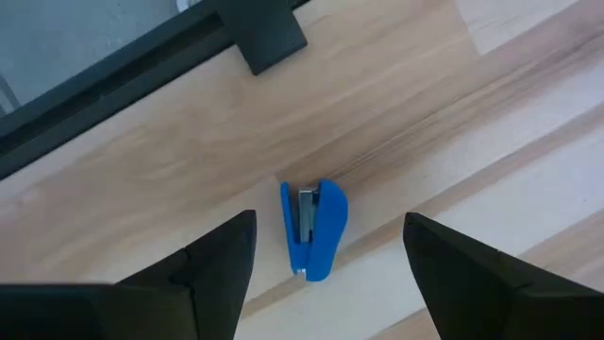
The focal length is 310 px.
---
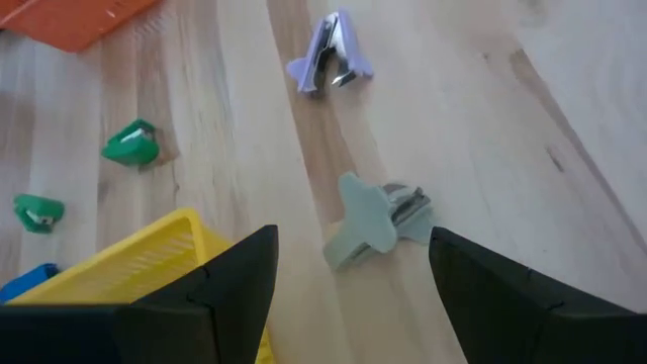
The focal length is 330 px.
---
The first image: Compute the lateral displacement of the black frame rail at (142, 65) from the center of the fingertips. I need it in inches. Left by 2.9in
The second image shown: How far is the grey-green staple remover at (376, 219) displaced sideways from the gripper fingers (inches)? Right by 0.4in
